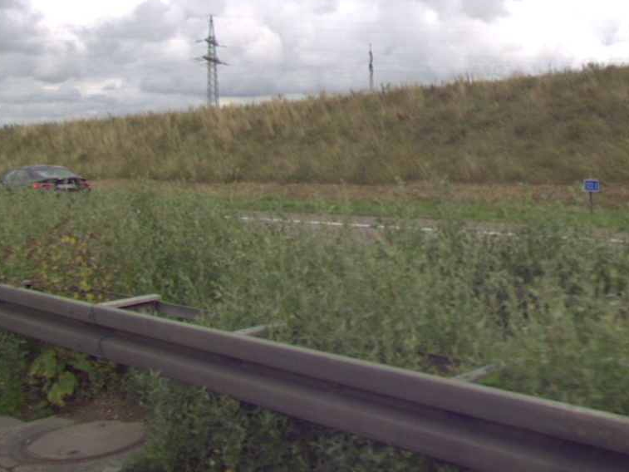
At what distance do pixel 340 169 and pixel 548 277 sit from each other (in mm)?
24110

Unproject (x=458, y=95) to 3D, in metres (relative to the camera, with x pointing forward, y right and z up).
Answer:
(34.35, 6.11, 5.75)

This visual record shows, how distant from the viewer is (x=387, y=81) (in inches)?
1496

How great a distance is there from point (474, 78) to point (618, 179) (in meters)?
12.0

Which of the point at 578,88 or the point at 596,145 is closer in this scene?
the point at 596,145

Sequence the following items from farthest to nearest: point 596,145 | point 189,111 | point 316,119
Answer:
point 189,111 → point 316,119 → point 596,145

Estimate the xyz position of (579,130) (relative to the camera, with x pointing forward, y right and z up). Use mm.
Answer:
(26556, 8823, 3385)

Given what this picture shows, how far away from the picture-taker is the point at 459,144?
30608 millimetres

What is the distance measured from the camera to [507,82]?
3325 cm

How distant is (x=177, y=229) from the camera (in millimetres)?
6963

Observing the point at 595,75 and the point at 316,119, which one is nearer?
the point at 595,75

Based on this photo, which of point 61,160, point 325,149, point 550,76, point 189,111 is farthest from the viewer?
point 61,160

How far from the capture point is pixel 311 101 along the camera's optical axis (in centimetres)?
4266

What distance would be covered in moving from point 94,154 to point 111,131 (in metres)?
3.30

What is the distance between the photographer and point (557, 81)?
31039mm

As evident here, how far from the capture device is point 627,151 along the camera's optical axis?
958 inches

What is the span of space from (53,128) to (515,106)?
44.7 metres

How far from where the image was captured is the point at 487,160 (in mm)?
28192

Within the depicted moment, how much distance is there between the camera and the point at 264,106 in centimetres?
4614

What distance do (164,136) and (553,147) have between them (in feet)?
91.0

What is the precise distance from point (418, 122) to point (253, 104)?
57.4 feet

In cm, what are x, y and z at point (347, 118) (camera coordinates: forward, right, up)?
(3788, 157, 522)

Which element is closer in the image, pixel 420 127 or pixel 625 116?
pixel 625 116
